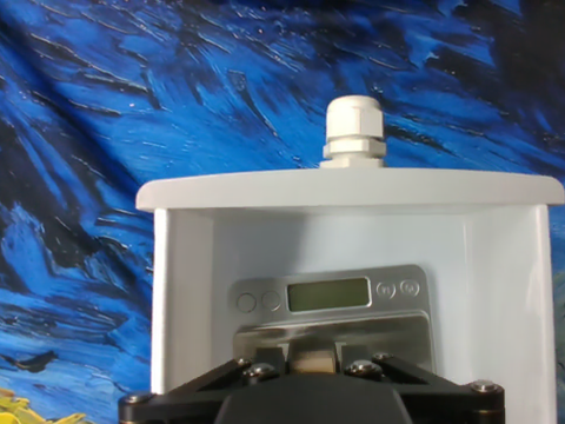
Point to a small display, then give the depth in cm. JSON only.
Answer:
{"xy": [330, 293], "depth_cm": 27.7}

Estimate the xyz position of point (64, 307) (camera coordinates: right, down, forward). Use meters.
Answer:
(-0.157, 0.069, 0.400)

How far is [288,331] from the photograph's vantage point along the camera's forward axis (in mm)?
275

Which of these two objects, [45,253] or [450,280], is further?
[45,253]

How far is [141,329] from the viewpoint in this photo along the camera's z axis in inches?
15.62

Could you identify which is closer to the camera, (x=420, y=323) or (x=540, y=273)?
(x=540, y=273)

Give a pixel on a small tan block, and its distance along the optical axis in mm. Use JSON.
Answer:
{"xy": [312, 358], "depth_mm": 267}

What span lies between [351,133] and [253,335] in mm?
116

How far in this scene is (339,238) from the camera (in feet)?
0.934

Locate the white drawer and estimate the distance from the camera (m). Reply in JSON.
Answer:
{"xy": [346, 187], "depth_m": 0.207}

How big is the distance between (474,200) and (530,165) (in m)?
0.218

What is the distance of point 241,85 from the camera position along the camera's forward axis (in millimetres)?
400

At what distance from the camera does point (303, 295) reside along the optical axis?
0.278m

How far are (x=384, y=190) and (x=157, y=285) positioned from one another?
0.096m

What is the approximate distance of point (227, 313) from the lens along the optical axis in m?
0.280

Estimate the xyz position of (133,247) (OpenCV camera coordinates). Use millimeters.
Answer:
(-106, 26, 392)

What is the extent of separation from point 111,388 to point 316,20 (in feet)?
1.012

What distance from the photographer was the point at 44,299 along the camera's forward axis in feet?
1.314

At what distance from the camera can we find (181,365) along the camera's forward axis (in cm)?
22.4

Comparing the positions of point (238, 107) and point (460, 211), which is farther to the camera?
point (238, 107)
